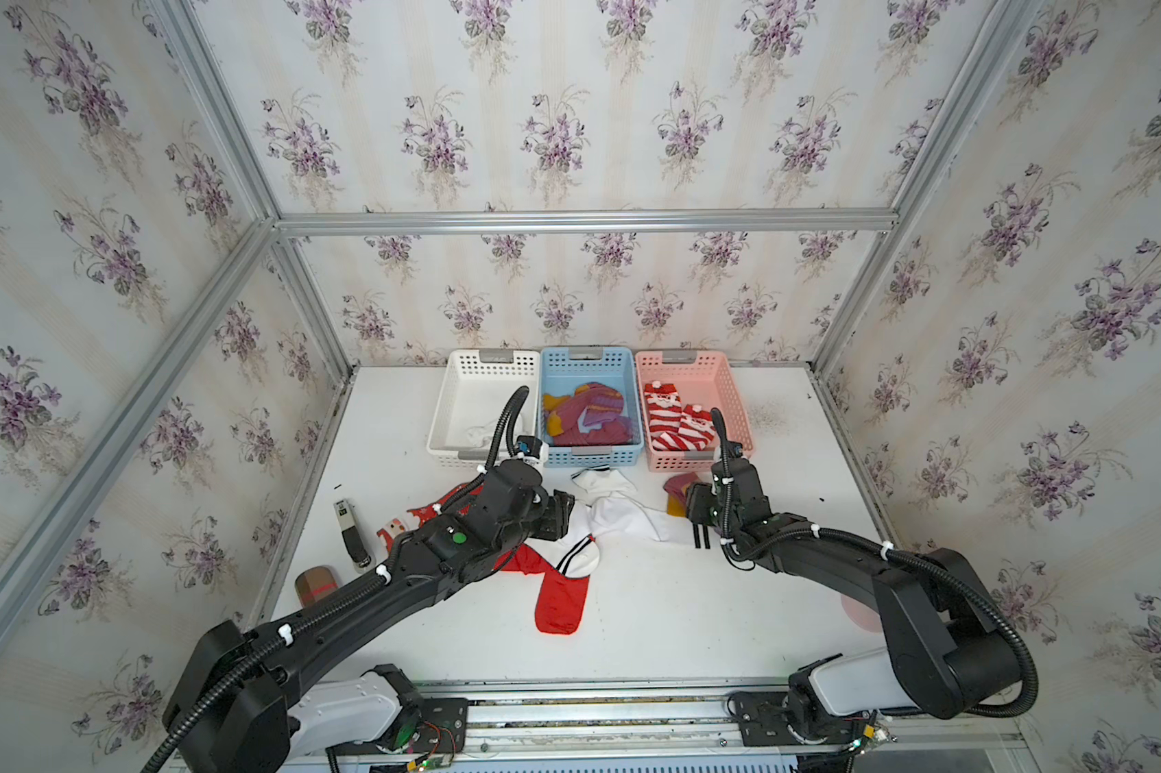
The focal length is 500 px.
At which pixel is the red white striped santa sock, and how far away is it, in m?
(664, 399), 1.130 m
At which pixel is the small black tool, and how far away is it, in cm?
(344, 514), 92.2 cm
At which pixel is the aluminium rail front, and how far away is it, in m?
(514, 724), 0.749 m
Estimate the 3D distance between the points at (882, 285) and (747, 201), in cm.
34.6
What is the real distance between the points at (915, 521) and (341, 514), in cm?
107.5
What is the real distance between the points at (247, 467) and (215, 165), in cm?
51.1
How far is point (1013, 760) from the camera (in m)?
0.72
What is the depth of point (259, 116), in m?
0.82
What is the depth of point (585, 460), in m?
1.01
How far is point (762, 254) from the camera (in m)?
1.05
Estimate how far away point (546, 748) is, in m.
0.73
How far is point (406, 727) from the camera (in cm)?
65.0
